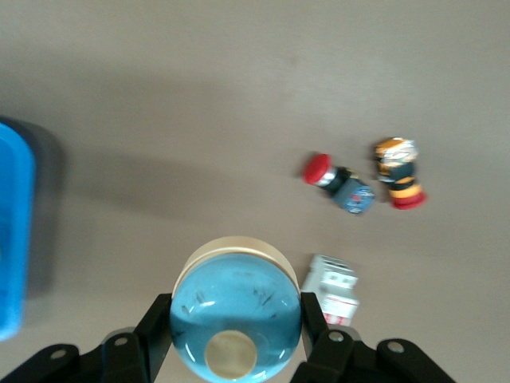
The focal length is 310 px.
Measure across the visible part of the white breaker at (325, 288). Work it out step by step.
True size ≈ 6.9 cm
Edges: (305, 281), (356, 299)
Size in pixels = √((356 − 305)² + (299 − 281)²) = 54 px
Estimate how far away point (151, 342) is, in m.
0.12
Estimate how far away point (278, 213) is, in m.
0.37
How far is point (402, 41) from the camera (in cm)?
31.8
